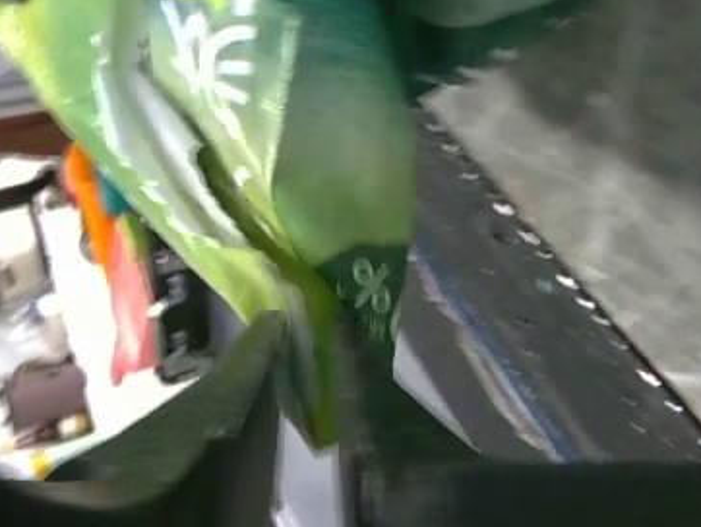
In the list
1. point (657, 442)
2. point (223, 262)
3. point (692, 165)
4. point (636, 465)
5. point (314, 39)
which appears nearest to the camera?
point (636, 465)

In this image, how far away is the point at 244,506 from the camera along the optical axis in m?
0.112

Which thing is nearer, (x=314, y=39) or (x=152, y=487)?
(x=152, y=487)

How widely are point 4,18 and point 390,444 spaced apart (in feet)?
0.776

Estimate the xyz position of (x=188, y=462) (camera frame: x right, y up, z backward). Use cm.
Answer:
(-1.6, -2.0, -7.8)

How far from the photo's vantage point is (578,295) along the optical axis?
0.838ft

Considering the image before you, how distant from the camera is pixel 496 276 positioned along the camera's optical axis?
11.69 inches

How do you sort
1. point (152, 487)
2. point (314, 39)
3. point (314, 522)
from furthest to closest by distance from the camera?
1. point (314, 522)
2. point (314, 39)
3. point (152, 487)

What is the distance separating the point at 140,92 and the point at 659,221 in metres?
0.145

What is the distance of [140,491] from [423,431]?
36 mm

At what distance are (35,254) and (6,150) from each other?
2.456 m

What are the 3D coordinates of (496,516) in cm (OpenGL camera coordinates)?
(0.7, -1.2, -3.6)

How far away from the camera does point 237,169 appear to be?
0.151 meters

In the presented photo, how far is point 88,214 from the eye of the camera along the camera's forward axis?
83.1 centimetres

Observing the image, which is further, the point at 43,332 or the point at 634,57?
the point at 43,332

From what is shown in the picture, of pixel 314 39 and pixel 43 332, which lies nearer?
pixel 314 39

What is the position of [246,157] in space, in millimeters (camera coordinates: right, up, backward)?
(-20, 21, -147)

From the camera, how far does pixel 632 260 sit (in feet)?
0.752

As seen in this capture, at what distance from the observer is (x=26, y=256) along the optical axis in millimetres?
3102

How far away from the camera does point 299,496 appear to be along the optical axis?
0.460m

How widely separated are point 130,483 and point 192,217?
0.110 meters

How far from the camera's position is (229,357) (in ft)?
0.370

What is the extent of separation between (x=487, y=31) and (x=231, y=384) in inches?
4.24
